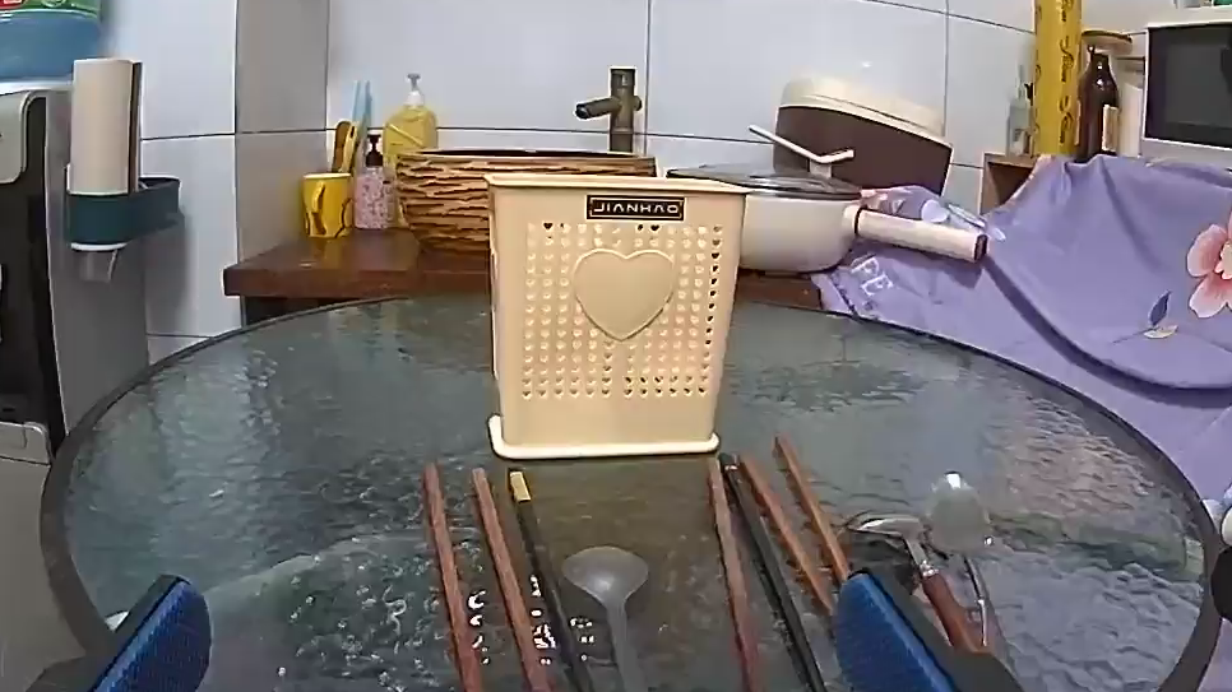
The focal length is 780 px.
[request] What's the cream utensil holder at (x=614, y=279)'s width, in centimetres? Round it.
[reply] 13 cm
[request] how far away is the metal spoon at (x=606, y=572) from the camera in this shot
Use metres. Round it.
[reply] 0.32 m
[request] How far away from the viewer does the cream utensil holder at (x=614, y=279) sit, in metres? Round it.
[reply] 0.42 m
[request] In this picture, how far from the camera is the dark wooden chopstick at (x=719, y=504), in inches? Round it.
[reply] 15 in
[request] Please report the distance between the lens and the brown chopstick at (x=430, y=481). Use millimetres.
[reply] 406 mm
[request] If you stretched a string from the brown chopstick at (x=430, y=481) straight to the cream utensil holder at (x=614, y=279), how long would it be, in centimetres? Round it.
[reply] 14 cm
